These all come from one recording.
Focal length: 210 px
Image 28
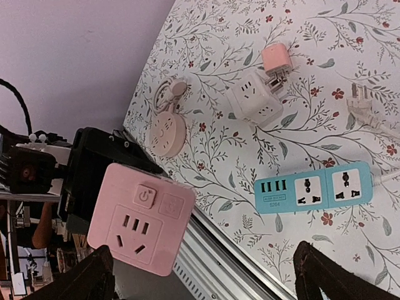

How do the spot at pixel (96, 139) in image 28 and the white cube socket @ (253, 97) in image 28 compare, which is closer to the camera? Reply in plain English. Comparing the spot at pixel (96, 139) in image 28 and the white cube socket @ (253, 97) in image 28, the smaller distance from the camera belongs to the spot at pixel (96, 139) in image 28.
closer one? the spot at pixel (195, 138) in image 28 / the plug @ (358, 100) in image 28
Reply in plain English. Of the spot at pixel (195, 138) in image 28 and the plug @ (358, 100) in image 28, the lower depth value goes to the plug @ (358, 100) in image 28.
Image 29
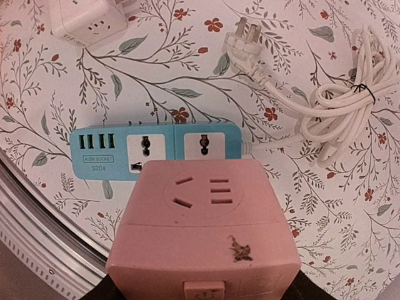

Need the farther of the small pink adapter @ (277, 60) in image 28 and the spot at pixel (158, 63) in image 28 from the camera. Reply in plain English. Comparing how far the small pink adapter @ (277, 60) in image 28 and the spot at pixel (158, 63) in image 28 are from the camera, the farther is the spot at pixel (158, 63) in image 28.
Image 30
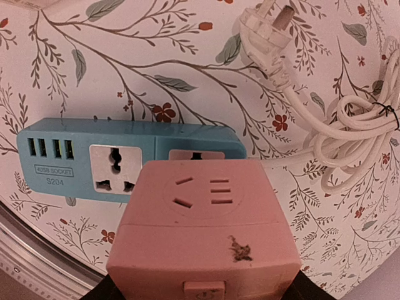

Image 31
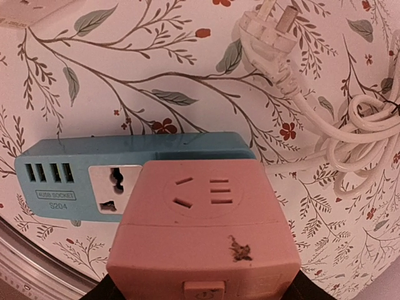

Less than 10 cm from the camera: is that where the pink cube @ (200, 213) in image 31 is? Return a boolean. true
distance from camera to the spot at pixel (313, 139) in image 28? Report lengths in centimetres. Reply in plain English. The spot at pixel (313, 139) in image 28 appears at a camera distance of 26.6 cm.
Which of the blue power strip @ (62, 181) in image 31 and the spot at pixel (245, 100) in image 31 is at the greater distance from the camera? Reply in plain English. Of the blue power strip @ (62, 181) in image 31 and the spot at pixel (245, 100) in image 31, the more remote from the camera is the spot at pixel (245, 100) in image 31.
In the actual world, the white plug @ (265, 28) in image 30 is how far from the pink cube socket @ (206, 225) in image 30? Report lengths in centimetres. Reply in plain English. The distance from the white plug @ (265, 28) in image 30 to the pink cube socket @ (206, 225) in image 30 is 10.5 cm.
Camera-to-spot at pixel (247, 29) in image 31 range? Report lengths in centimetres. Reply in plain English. The spot at pixel (247, 29) in image 31 is at a depth of 9.9 cm.
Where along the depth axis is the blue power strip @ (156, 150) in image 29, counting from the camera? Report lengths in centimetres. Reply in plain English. The blue power strip @ (156, 150) in image 29 appears at a camera distance of 17.7 cm.
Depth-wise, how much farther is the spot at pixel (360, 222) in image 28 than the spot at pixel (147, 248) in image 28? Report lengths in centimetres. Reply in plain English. The range offset of the spot at pixel (360, 222) in image 28 beyond the spot at pixel (147, 248) in image 28 is 8.9 cm.
